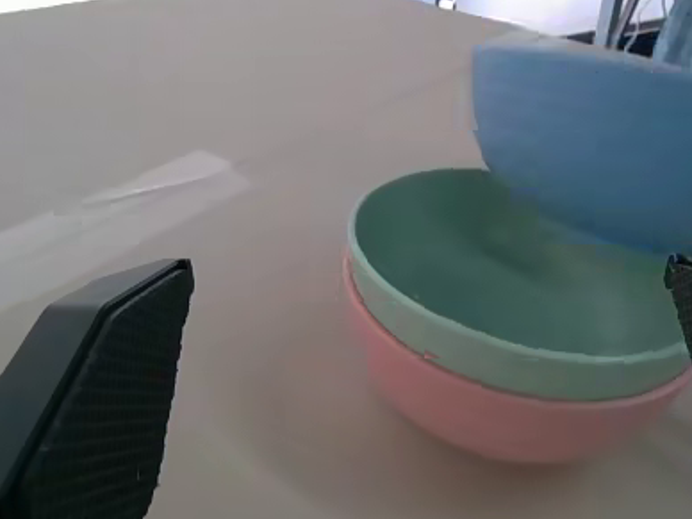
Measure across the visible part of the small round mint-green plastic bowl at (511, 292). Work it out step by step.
Real span ≈ 12.5 cm
Edge pixels: (354, 216), (680, 374)
Span in the image = √((680 - 354)² + (374 - 216)²) = 362 px
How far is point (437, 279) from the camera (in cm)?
30.4
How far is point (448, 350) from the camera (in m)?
0.21
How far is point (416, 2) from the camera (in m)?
0.87
